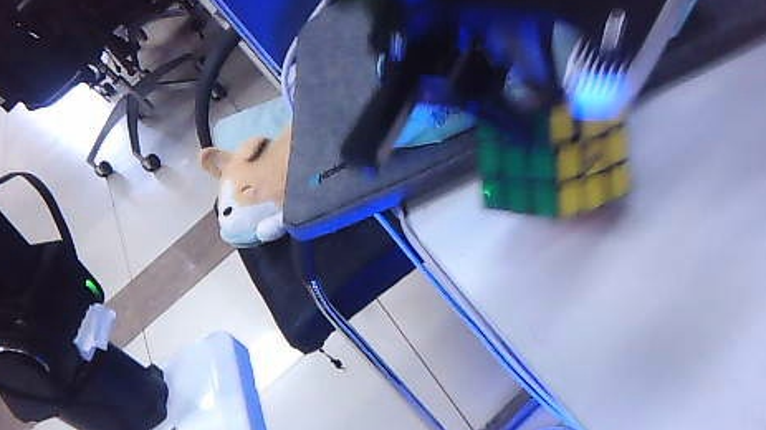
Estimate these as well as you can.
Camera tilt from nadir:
56°
